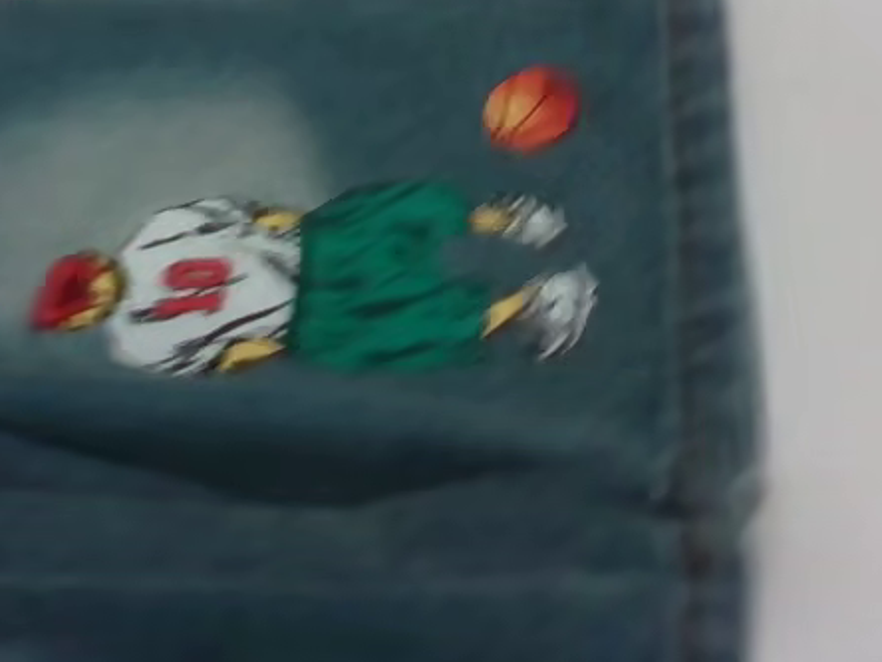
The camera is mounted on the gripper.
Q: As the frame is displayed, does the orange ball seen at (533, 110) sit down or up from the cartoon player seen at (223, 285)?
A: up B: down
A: A: up
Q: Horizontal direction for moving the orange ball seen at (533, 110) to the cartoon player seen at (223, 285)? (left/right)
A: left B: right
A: A: left
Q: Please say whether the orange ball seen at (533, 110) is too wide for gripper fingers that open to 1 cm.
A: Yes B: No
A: A: Yes
